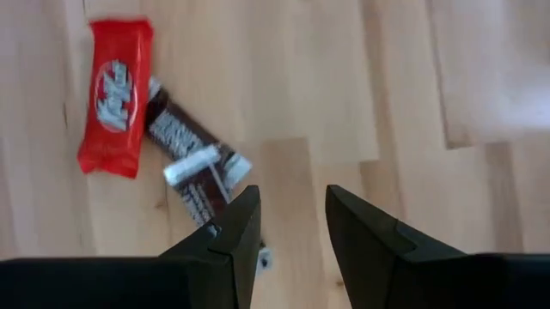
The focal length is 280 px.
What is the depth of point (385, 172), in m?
0.17
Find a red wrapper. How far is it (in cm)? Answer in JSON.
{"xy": [121, 69], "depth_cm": 15.2}
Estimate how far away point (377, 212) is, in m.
0.08
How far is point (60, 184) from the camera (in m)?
0.16
